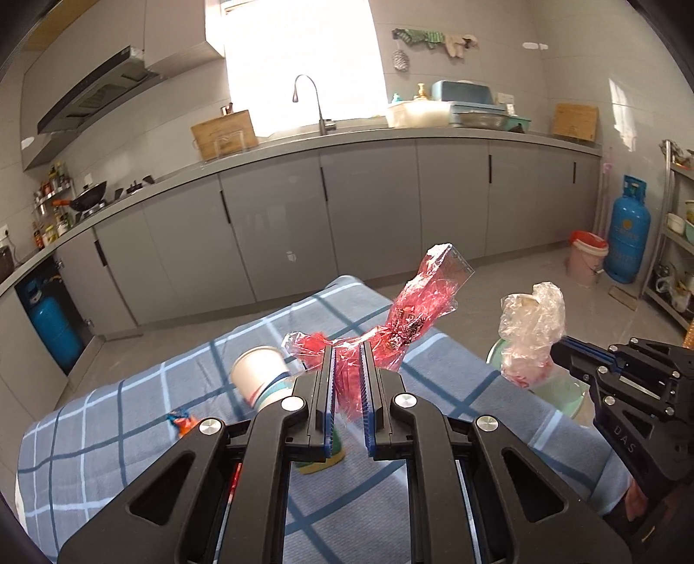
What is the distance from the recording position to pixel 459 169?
1.100m

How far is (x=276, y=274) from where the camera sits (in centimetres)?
124.6

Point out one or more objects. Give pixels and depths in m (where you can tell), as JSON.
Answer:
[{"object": "blue gas cylinder", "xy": [625, 234]}, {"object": "red plastic wrapper", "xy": [417, 313], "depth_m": 0.156}]

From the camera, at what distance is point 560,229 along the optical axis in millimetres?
1362

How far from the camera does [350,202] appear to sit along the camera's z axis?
3.684ft

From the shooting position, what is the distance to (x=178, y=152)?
131.1 centimetres

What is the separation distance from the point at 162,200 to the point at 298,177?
0.638m

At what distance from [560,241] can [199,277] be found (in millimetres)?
2259

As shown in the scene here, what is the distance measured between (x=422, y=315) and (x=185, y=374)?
377mm

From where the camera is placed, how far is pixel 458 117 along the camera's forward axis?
1.097 meters

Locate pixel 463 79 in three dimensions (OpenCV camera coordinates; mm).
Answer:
(826, -1418, 1304)

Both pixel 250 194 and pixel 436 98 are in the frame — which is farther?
pixel 436 98

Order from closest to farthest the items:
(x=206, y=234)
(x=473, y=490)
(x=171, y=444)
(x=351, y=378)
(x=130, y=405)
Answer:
(x=473, y=490) → (x=351, y=378) → (x=171, y=444) → (x=130, y=405) → (x=206, y=234)

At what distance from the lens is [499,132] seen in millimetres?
1002

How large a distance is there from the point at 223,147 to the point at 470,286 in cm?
155.4

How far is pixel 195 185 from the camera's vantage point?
967 millimetres

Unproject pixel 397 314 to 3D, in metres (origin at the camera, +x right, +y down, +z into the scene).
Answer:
(0.032, 0.018, 0.155)

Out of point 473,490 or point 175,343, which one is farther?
point 175,343
